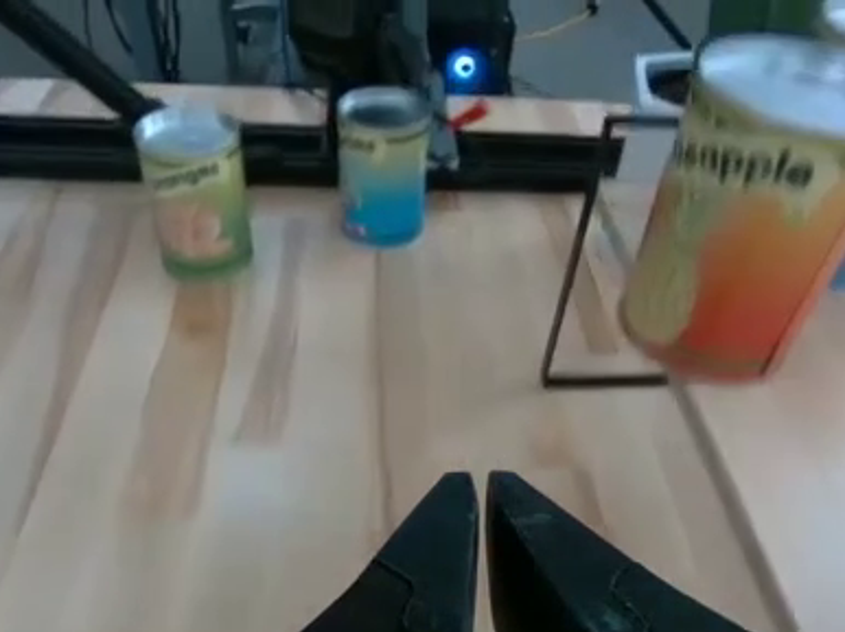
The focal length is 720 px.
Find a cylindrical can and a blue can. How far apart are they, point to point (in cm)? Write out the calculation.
Cylindrical can: at (802, 121), depth ~ 19.6 cm
Blue can: at (382, 112), depth ~ 50.7 cm
Gap in the image plane ~ 18.3 cm
Depth gap = 50.7 - 19.6 = 31.1 cm
Straight-line distance = sqrt(gap in the image plane**2 + depth gap**2) = sqrt(18.3**2 + 31.1**2) = 36.1 cm
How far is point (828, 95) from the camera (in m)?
0.212
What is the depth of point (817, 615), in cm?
20.1
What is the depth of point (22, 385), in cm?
43.0
